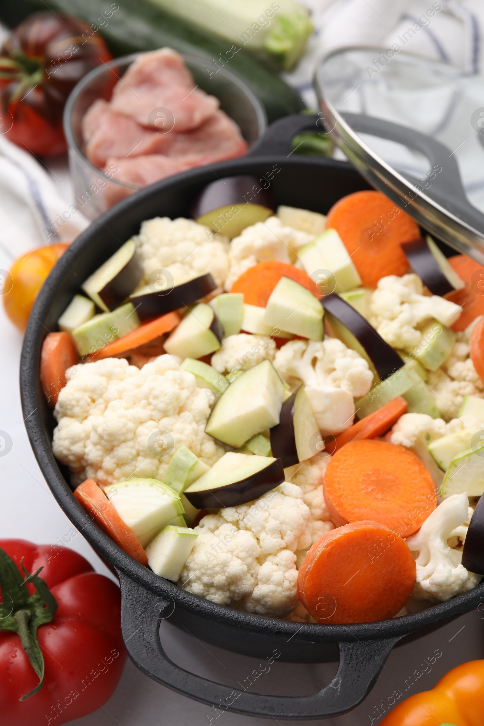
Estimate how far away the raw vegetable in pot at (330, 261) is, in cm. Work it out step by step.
Edges: (315, 237), (343, 292)
True size ≈ 2.6 cm
Apparent size = √((343 - 315)² + (292 - 237)²) = 62 px
Focal length ≈ 1750 px
Depth = focal length × true size / apparent size = 1750 × 2.6 / 62 = 73.4 cm
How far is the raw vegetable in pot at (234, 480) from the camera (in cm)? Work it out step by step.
Edges: (183, 492), (282, 467)
True size ≈ 4.0 cm
Apparent size = √((282 - 183)² + (492 - 467)²) = 102 px
Depth = focal length × true size / apparent size = 1750 × 4.0 / 102 = 68.6 cm
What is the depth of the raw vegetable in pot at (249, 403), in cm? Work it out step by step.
Edges: (205, 431), (283, 385)
True size ≈ 3.6 cm
Apparent size = √((283 - 205)² + (431 - 385)²) = 91 px
Depth = focal length × true size / apparent size = 1750 × 3.6 / 91 = 69.2 cm
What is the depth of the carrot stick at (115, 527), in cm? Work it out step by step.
Edges: (81, 483), (146, 565)
True size ≈ 4.0 cm
Apparent size = √((146 - 81)² + (565 - 483)²) = 105 px
Depth = focal length × true size / apparent size = 1750 × 4.0 / 105 = 66.7 cm
